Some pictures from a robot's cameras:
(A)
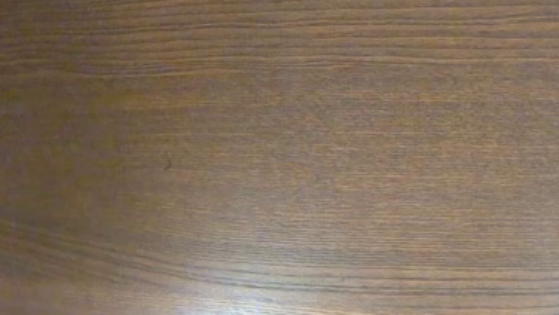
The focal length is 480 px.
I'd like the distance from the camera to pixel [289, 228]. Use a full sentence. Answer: The camera sees pixel [289, 228] at a depth of 14.1 in.
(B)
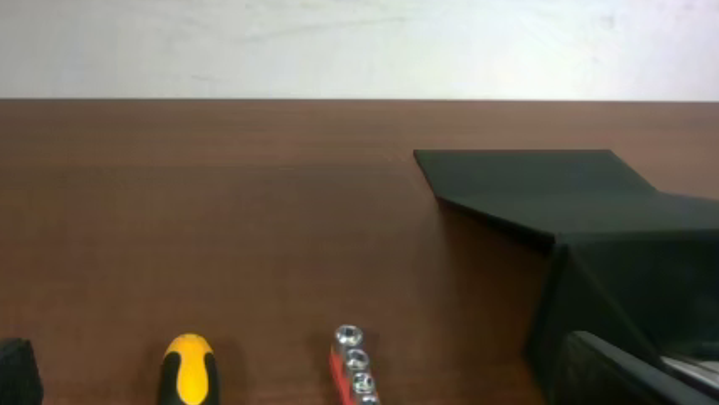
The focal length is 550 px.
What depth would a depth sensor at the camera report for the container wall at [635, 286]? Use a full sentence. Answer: The camera is separated from the container wall at [635, 286] by 12.4 in.
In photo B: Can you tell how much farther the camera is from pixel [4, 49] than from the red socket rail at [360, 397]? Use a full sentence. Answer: The depth of pixel [4, 49] exceeds that of the red socket rail at [360, 397] by 9.7 in.
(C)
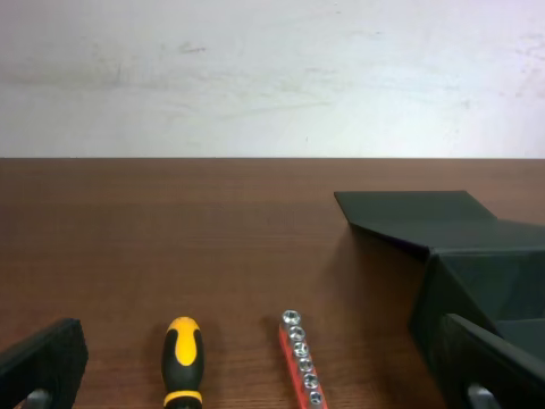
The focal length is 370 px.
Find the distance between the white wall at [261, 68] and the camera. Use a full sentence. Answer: The photo places the white wall at [261, 68] at a depth of 21.8 in.
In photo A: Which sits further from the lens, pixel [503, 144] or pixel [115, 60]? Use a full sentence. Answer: Of pixel [115, 60] and pixel [503, 144], the one farther from the camera is pixel [115, 60].
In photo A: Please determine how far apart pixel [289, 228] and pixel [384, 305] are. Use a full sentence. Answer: The distance from pixel [289, 228] to pixel [384, 305] is 3.5 in.
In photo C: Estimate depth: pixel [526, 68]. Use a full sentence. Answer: Measured from the camera, pixel [526, 68] is 23.8 in away.
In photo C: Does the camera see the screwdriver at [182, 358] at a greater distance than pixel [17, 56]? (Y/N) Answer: N
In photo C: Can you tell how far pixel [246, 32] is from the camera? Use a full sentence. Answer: From where the picture was taken, pixel [246, 32] is about 20.7 in away.
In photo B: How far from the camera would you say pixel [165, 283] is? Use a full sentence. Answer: The camera depth at pixel [165, 283] is 13.7 in.
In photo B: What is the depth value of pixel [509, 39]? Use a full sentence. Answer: The distance from the camera to pixel [509, 39] is 24.6 in.
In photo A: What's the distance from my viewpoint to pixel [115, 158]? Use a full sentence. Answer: Pixel [115, 158] has a depth from the camera of 15.9 in.
